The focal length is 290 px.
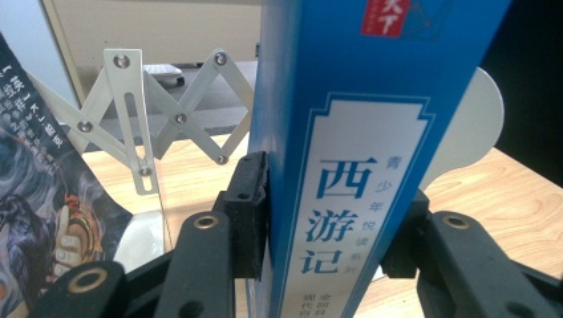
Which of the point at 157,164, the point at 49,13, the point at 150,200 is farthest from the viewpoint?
the point at 49,13

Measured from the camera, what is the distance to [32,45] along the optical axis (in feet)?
3.564

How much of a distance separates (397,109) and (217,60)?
0.201 metres

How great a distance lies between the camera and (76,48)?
3.775 feet

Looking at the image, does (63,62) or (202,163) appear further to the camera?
(63,62)

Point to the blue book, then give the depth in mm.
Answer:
(359,153), 54 mm

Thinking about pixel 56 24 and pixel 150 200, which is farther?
pixel 56 24

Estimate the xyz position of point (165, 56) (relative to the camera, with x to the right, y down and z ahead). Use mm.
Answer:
(-525, -465, 1299)

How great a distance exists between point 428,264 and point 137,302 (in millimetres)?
68

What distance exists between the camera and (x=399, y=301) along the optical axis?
0.769ft

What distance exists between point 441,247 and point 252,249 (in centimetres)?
4.5

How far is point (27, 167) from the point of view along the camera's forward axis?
0.538ft

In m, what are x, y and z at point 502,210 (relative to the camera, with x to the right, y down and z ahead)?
(0.264, 0.062, 0.340)

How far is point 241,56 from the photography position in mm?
1433

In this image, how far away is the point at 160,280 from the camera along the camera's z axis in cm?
6.6

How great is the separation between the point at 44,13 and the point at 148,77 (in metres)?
1.224

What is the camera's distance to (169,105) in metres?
0.233

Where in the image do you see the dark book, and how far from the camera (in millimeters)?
[40, 219], 167 millimeters

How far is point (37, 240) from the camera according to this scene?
162mm
